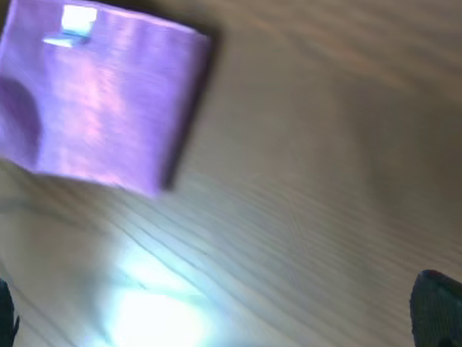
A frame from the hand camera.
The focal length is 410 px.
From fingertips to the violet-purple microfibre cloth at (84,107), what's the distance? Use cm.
21.2 cm
